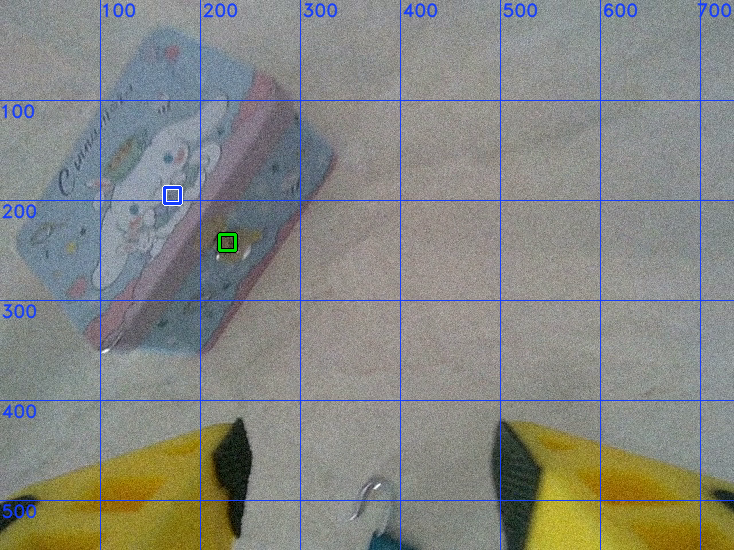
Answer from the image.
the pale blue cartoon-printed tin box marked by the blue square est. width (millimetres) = 144
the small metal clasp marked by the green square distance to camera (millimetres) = 256
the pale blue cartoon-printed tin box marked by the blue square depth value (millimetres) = 244
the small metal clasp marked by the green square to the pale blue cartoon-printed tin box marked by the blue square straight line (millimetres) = 38
